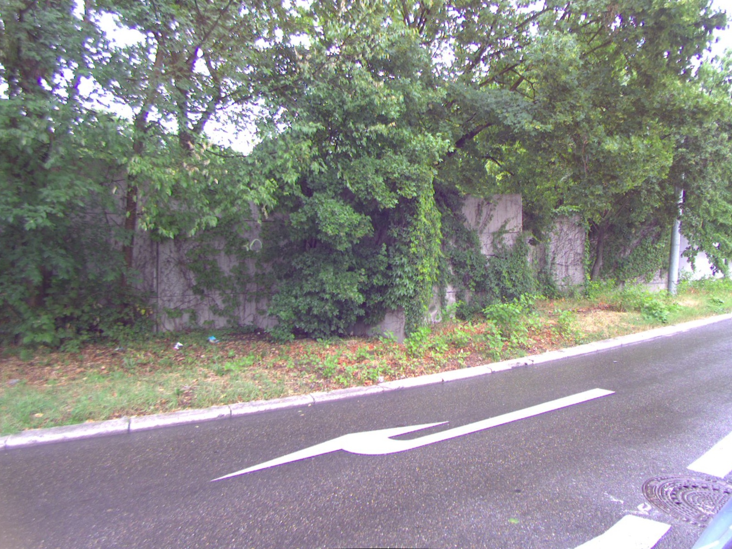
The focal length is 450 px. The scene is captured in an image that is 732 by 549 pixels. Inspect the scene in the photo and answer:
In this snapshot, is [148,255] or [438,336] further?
[148,255]

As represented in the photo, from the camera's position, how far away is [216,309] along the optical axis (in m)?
9.55

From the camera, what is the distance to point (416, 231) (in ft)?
25.7

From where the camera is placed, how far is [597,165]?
31.5 feet

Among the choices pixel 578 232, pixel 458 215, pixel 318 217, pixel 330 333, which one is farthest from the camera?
pixel 578 232

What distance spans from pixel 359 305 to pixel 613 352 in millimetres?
4900

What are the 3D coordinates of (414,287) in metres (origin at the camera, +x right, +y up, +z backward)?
(0.87, -0.22, -8.03)

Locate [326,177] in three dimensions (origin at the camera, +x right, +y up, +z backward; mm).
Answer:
(-622, 1481, -7250)

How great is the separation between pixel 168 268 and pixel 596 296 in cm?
1346

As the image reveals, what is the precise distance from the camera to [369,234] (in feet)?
25.0

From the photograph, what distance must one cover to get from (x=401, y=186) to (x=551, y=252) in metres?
9.86

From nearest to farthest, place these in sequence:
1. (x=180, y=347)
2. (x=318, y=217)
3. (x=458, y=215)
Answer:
(x=318, y=217)
(x=180, y=347)
(x=458, y=215)

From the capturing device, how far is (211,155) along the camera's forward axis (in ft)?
22.0

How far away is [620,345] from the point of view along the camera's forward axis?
922 cm

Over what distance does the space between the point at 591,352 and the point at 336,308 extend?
193 inches

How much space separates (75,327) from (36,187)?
8.28ft

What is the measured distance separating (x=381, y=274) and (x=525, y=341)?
2.90 m

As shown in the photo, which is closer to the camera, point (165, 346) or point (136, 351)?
point (136, 351)

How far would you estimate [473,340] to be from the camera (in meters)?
8.36

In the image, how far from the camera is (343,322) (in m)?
8.22

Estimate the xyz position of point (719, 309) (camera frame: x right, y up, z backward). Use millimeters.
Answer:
(11649, -1105, -14515)

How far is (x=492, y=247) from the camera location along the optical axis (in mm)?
11895

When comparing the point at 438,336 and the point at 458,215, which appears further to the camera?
the point at 458,215
